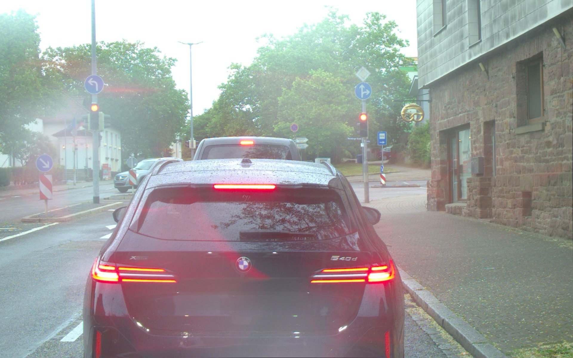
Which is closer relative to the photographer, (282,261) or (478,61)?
(282,261)

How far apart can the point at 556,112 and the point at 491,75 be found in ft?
14.8

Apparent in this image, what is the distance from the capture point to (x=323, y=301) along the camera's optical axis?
17.4 ft

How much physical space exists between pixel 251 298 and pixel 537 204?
1391cm

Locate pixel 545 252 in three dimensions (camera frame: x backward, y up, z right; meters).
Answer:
(-14.72, -1.10, 3.76)

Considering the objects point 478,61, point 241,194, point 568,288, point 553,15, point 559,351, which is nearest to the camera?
point 241,194

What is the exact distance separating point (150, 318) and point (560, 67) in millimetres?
12979

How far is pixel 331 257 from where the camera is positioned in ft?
17.4

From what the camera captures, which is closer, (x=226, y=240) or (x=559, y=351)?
(x=226, y=240)

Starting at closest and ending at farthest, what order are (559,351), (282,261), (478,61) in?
(282,261) → (559,351) → (478,61)

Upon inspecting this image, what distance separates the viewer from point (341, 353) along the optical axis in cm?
528

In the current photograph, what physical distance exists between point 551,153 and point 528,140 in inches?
48.9

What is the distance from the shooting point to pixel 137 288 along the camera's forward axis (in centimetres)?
537

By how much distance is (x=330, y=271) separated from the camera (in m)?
5.27

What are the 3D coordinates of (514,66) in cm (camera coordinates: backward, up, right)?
(-1972, 208, 444)

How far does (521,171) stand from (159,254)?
1491 cm

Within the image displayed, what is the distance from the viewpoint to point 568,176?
16.3 m

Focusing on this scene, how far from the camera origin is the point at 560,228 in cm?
1677

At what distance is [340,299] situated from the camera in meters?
5.35

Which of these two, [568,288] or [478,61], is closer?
[568,288]

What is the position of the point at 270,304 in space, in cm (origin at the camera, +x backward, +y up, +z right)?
(-531, -67, -7)

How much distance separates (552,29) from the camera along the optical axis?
17345 mm

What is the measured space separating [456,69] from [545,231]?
7.04 meters
